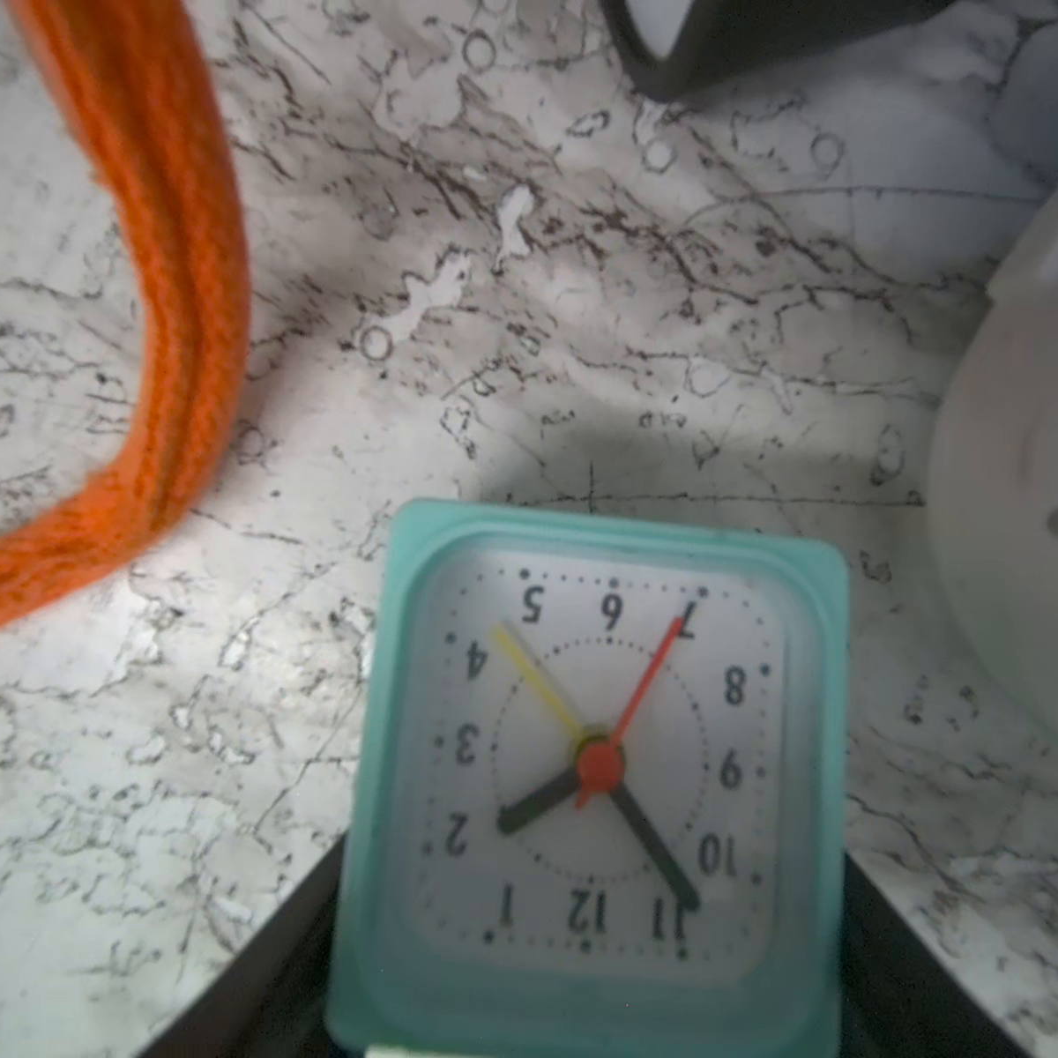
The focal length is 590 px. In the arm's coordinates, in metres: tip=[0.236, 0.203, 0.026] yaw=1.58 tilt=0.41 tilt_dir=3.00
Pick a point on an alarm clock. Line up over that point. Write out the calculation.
Alarm clock: at (588, 777)
Going straight down, the gripper lands at: (596, 856)
Offset right in the image: about -0.002 m
Offset up in the image: about 0.021 m
Image right, in the arm's axes = (cos(yaw), sin(yaw)) = (cos(1.58), sin(1.58)) = (-0.009, 1.000)
Image up, in the arm's axes = (-sin(yaw), cos(yaw)) = (-1.000, -0.009)
Move = offset right * image right + offset up * image up = -0.002 * (-0.009, 1.000) + 0.021 * (-1.000, -0.009) = (-0.021, -0.002) m
Target = tip + move = (0.236, 0.203) + (-0.021, -0.002) = (0.215, 0.201) m
Distance to move = sqrt((-0.021)^2 + (-0.002)^2) = 0.021 m
Lined up before moving (within 0.02 m)? 0.021 >= 0.02, so no
